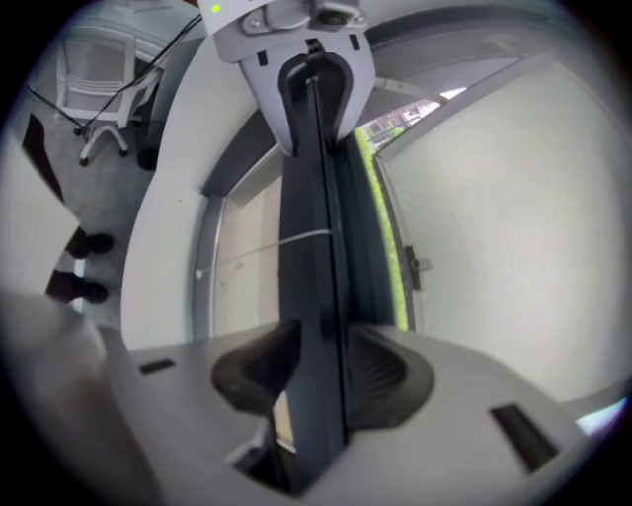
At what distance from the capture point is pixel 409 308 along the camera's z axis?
32.5 cm

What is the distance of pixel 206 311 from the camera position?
507mm

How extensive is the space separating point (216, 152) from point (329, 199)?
0.618m

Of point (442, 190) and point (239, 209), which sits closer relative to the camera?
point (442, 190)

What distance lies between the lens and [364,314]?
0.110 m

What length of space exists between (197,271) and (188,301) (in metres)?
0.143

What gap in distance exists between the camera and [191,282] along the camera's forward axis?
516 millimetres

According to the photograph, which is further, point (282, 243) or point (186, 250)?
point (186, 250)

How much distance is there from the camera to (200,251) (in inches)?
21.42

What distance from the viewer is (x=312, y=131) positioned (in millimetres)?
167

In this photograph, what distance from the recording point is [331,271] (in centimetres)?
12.2

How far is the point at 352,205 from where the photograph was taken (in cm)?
12.8

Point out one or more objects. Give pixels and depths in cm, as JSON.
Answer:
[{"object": "bar", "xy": [310, 247], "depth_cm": 14.1}]

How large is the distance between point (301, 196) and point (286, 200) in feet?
0.107

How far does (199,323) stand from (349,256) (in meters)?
0.686

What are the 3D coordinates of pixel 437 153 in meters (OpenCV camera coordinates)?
(0.343, -0.274, 0.315)

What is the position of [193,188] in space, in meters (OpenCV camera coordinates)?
(-0.625, -0.301, 0.576)

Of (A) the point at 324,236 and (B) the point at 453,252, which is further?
(B) the point at 453,252
